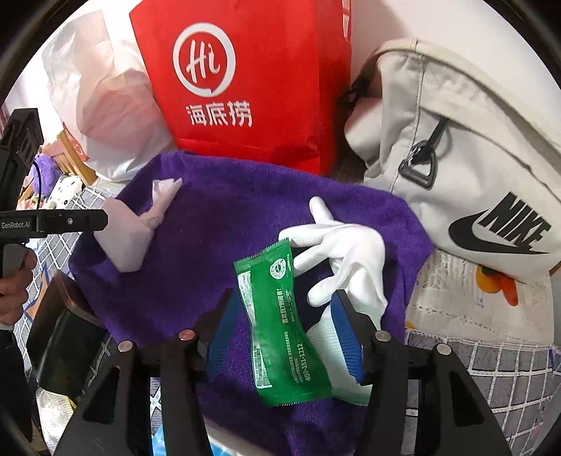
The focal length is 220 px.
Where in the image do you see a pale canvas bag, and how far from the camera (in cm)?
(456,158), 12.1 cm

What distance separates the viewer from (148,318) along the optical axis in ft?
0.527

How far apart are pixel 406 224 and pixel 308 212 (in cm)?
9.4

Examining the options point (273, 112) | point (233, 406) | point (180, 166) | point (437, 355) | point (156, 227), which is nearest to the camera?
point (437, 355)

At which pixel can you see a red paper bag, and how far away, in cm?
(245, 88), 15.9 cm

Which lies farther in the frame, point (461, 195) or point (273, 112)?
point (273, 112)

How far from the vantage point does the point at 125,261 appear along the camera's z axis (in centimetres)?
17.2

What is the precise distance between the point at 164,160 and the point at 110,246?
0.150m

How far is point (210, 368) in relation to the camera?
0.066m

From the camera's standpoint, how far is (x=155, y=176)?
25.8cm

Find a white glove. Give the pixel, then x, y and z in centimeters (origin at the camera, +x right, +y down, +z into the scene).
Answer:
(344, 253), at (3.8, 0.9, 13.7)

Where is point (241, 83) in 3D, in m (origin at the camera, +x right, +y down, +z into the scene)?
(-0.039, -0.140, 0.155)

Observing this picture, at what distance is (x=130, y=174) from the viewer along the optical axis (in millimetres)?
272

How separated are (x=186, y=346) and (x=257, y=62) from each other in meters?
0.198

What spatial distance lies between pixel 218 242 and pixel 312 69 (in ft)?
0.579

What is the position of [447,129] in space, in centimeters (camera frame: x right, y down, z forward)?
(12.5, -8.4, 11.5)

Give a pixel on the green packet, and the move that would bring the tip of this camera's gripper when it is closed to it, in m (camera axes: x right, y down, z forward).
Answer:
(277, 323), offset (-0.007, 0.023, 0.015)

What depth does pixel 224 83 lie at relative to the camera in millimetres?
160

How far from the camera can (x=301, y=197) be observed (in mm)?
211

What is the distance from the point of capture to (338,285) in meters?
0.132

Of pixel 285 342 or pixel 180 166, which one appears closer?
pixel 285 342
